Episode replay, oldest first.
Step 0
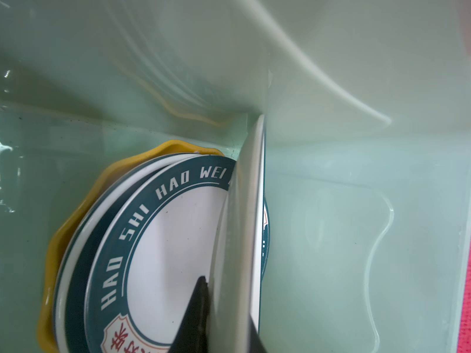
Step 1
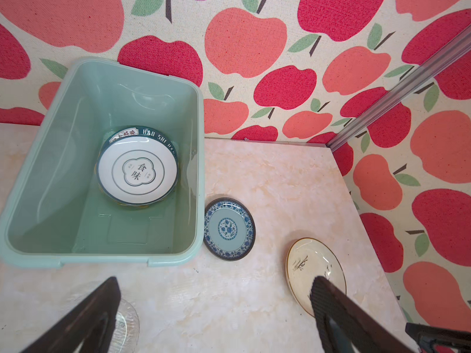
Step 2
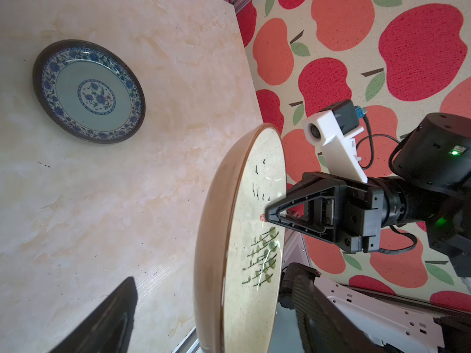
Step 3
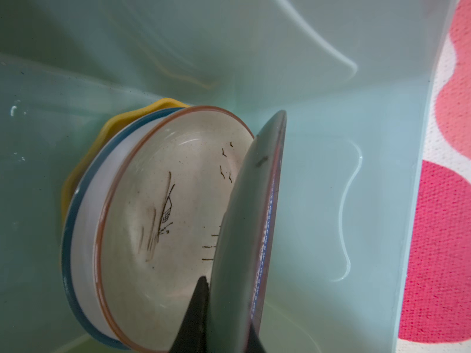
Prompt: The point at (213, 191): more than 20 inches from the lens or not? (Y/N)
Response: N.

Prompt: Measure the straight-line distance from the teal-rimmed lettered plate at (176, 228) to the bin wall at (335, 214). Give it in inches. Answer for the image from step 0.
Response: About 6.0 inches.

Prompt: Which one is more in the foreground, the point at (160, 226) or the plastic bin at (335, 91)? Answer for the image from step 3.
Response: The point at (160, 226).

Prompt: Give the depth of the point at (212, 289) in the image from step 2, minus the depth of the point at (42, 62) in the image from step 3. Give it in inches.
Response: -1.1 inches.

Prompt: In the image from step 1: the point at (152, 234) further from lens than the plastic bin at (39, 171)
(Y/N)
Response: Y.

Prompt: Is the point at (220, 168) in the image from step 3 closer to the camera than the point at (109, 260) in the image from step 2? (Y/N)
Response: Y.

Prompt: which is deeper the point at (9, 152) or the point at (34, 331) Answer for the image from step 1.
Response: The point at (9, 152).

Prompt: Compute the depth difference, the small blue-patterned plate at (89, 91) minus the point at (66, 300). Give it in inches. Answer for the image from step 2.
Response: About 1.7 inches.

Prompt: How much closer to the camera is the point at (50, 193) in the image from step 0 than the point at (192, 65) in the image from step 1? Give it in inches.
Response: 12.7 inches.

